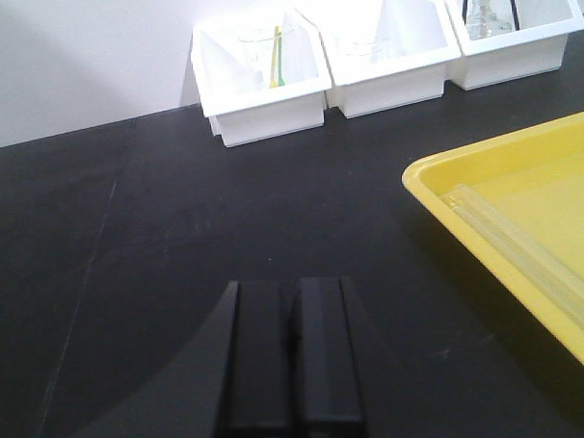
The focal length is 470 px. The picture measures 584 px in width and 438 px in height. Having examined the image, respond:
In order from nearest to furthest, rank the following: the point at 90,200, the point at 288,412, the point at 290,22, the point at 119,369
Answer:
the point at 288,412, the point at 119,369, the point at 90,200, the point at 290,22

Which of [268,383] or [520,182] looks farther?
[520,182]

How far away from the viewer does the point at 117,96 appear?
72.2cm

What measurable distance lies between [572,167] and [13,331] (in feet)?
1.571

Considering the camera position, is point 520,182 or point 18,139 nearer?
point 520,182

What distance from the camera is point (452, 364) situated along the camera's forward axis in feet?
0.920

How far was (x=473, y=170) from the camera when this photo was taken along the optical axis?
0.411 metres

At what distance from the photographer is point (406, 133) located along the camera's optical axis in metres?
0.534

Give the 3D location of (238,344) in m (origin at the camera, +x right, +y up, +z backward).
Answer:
(-0.010, -0.024, -0.093)

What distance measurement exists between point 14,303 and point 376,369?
0.397 m

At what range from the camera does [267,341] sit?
9.4cm

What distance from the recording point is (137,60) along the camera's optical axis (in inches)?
27.53

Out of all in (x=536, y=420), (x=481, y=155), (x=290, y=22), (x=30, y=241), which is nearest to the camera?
(x=536, y=420)

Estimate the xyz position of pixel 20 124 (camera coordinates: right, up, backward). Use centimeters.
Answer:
(-41.3, 14.4, -71.9)

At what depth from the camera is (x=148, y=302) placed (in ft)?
1.220

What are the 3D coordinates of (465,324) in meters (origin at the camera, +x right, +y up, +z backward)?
(0.108, -0.066, -0.302)

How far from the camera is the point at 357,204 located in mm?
432

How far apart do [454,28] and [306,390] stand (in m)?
0.576

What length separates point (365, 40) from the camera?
0.728m

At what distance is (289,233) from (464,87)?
340 millimetres

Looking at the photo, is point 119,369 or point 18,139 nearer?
point 119,369

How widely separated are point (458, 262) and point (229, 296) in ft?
0.909
